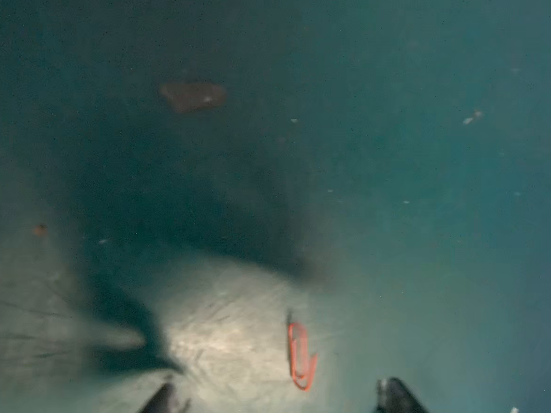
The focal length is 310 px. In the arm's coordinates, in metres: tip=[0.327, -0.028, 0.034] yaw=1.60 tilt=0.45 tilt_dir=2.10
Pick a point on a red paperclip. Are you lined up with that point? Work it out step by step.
Red paperclip: pixel (303, 366)
Spot straight below the gripper: (256, 341)
Gap right in the picture ~ 0.020 m
Gap up in the picture ~ -0.017 m
Picture right, in the arm's axes = (cos(yaw), sin(yaw)) = (cos(1.60), sin(1.60)) = (-0.029, 1.000)
Picture up, in the arm's axes = (-sin(yaw), cos(yaw)) = (-1.000, -0.029)
Move = gap right * picture right + gap up * picture up = 0.020 * (-0.029, 1.000) + (-0.017) * (-1.000, -0.029) = (0.016, 0.020) m
Goal = tip + move = (0.327, -0.028) + (0.016, 0.020) = (0.343, -0.008) m
Distance to move = sqrt(0.016**2 + 0.020**2) = 0.026 m
Lined up (within 0.02 m)? 0.026 >= 0.02, so no
